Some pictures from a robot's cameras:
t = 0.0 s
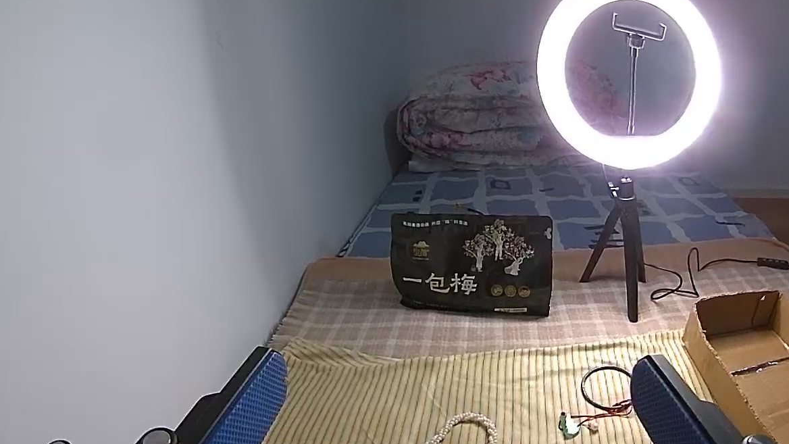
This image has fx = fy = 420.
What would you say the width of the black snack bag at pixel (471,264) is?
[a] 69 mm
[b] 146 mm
b
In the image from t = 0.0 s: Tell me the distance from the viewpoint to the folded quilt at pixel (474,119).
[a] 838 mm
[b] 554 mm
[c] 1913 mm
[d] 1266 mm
d
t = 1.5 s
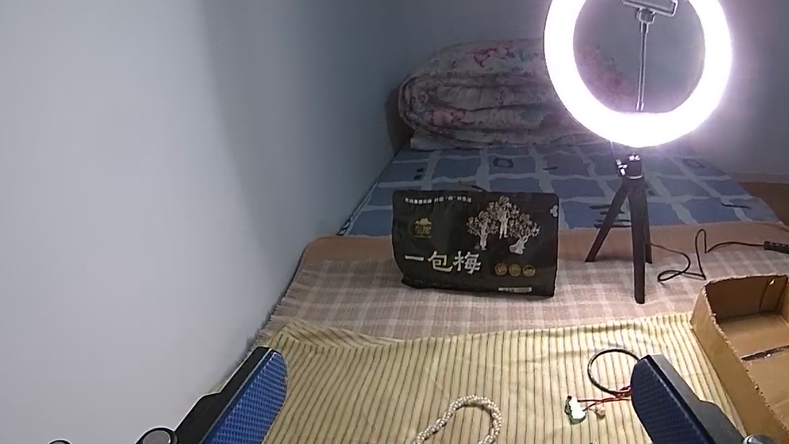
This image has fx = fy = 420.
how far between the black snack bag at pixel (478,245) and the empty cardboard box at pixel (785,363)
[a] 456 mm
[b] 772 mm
a
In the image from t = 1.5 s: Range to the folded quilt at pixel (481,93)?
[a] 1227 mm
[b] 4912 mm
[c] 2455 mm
a
